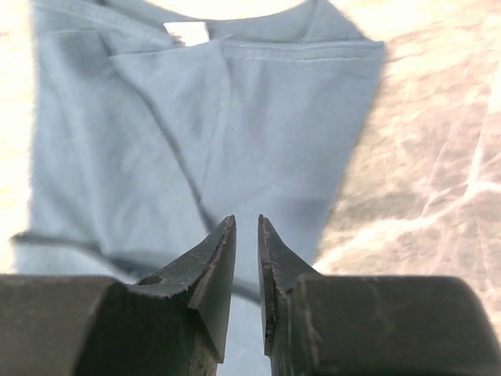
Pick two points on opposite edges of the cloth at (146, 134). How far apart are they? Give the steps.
Real span: about 23.8 cm
Edge pixels: (35, 126), (350, 151)
Span in pixels = sqrt((350 - 35)^2 + (151 - 126)^2) = 316 px
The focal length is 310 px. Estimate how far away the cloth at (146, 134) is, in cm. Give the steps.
Distance from the camera = focal length * real span / span in pixels = 310 * 23.8 / 316 = 23.3 cm
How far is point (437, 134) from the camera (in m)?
0.199
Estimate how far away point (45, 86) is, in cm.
23.2
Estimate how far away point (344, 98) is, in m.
0.204
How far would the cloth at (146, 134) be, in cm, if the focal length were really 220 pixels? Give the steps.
Distance from the camera = focal length * real span / span in pixels = 220 * 23.8 / 316 = 16.6 cm
